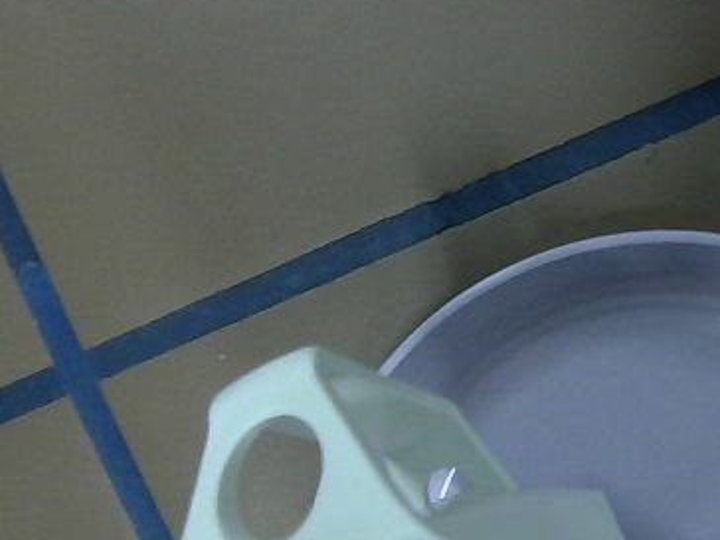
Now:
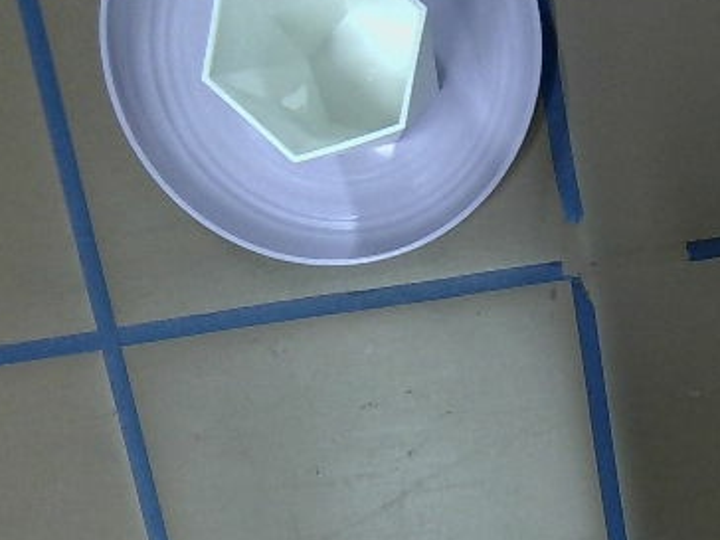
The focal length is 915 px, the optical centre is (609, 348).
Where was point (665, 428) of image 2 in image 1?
out of view
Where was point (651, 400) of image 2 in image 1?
out of view
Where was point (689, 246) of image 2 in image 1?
out of view
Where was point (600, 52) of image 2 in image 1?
out of view
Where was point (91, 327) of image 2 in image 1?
out of view
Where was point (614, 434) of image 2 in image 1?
out of view
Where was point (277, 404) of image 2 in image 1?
out of view
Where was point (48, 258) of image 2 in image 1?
out of view
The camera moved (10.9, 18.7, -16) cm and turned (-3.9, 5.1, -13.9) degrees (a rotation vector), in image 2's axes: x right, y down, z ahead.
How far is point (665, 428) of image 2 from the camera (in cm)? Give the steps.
Same point in image 1: out of view, so can't triangulate
Depth ≈ 48.3 cm
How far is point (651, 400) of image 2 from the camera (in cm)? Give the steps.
Same point in image 1: out of view, so can't triangulate
Depth ≈ 48.0 cm
